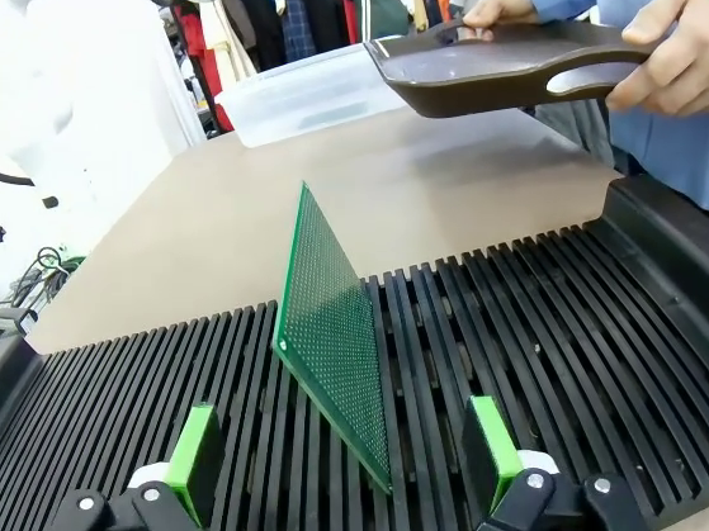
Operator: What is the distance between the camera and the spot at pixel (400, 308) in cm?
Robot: 25.0
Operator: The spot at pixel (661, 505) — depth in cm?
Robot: 11.5
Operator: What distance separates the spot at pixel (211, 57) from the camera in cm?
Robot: 180.5
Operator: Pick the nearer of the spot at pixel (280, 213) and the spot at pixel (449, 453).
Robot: spot at pixel (449, 453)
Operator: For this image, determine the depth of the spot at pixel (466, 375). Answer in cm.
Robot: 19.2
